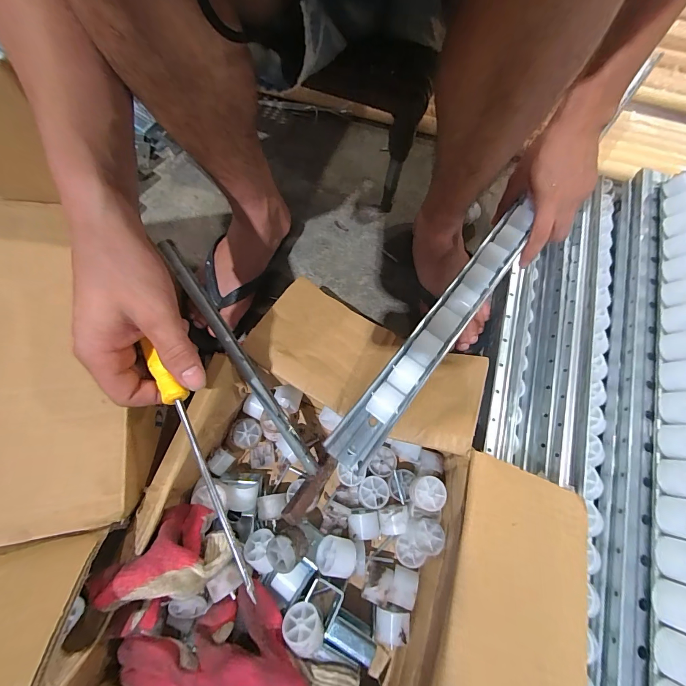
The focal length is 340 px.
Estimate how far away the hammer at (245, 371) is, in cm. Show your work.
Opposite edges: (166, 239), (299, 522)
Physical size across the view ≈ 33.1 cm
Size in pixels = √((299 − 166)² + (522 − 239)²) = 313 px
Distance = focal length × physical size ÷ size in pixels = 340 × 33.1 ÷ 313 = 36.0 cm
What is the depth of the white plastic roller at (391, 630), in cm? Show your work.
Opposite edges: (391, 609), (391, 649)
Physical size across the view ≈ 4.1 cm
Size in pixels = 649 − 609 = 40 px
Distance = focal length × physical size ÷ size in pixels = 340 × 4.1 ÷ 40 = 34.8 cm
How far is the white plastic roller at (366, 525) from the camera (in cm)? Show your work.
Opposite edges: (348, 525), (379, 525)
Physical size across the view ≈ 3.6 cm
Size in pixels = 379 − 348 = 31 px
Distance = focal length × physical size ÷ size in pixels = 340 × 3.6 ÷ 31 = 39.5 cm
